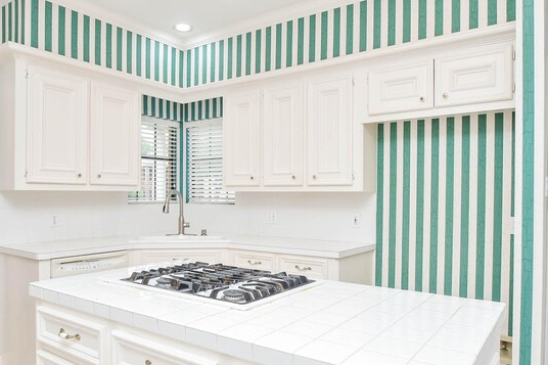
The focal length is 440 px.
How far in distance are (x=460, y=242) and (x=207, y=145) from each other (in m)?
2.65

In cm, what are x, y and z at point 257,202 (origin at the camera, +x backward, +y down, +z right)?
(-415, 19, -16)

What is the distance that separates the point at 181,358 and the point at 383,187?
2.45m

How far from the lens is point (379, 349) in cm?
111

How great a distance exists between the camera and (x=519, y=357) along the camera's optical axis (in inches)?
91.8

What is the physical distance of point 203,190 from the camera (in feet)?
15.1

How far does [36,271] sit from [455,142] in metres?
2.95

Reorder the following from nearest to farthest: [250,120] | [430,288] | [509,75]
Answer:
[509,75] → [430,288] → [250,120]

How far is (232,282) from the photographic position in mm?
1792

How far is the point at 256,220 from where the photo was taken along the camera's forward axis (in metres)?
4.14

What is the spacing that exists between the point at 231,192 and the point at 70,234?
1.55 metres

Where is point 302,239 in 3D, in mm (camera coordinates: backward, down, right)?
(-3720, 487, 237)

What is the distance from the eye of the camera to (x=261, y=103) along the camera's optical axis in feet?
12.2

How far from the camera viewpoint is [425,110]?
2956 mm

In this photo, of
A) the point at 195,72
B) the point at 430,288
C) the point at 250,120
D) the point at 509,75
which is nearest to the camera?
the point at 509,75

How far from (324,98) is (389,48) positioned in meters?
0.59

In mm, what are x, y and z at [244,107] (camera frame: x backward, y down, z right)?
(-3833, -650, -256)

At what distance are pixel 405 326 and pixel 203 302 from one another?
0.67 metres

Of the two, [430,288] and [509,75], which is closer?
[509,75]

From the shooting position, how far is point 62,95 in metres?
3.24

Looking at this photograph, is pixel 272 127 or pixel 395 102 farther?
pixel 272 127

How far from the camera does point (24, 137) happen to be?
9.86 ft
